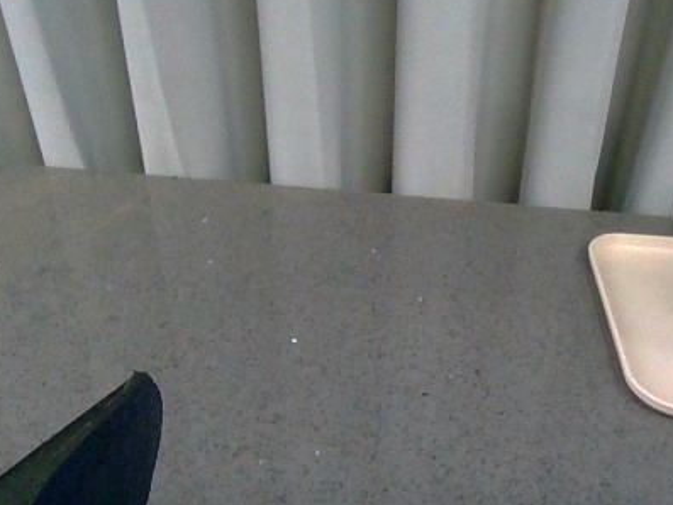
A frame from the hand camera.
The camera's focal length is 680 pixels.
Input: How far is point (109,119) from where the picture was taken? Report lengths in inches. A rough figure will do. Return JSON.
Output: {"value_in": 29}
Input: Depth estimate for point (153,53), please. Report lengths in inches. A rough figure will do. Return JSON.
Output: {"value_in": 25}
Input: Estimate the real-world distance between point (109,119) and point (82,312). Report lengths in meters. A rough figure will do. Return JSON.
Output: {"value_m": 0.28}
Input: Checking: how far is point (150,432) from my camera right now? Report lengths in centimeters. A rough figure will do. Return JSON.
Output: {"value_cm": 10}
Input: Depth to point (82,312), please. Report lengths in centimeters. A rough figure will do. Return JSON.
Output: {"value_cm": 53}
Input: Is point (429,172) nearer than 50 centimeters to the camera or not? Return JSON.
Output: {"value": false}
